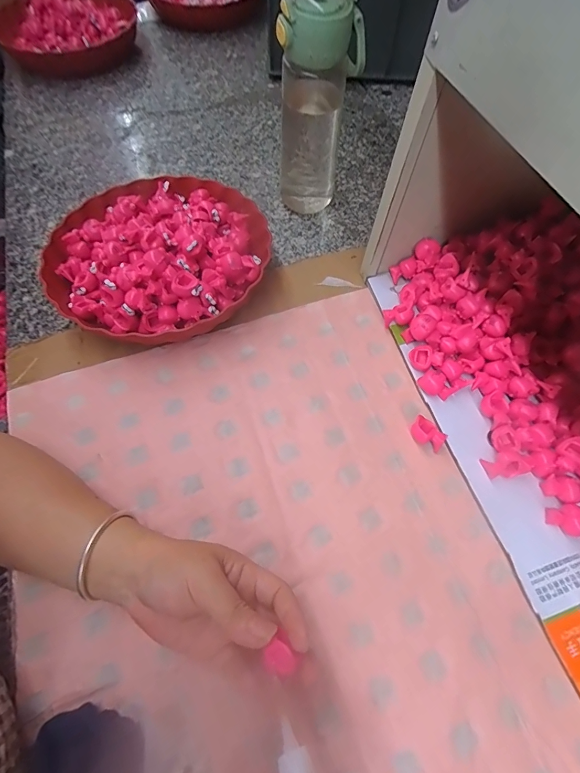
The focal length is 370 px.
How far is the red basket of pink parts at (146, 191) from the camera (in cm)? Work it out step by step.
Edges: (40, 260), (270, 260)
Physical size ≈ 25.9 cm
Apparent size = 270 − 40 = 230 px
Distance = focal length × physical size / apparent size = 370 × 25.9 / 230 = 41.7 cm
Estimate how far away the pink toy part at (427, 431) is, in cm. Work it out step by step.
Edges: (412, 424), (443, 445)
Physical size ≈ 3.6 cm
Apparent size = √((443 − 412)² + (445 − 424)²) = 37 px
Distance = focal length × physical size / apparent size = 370 × 3.6 / 37 = 36.0 cm
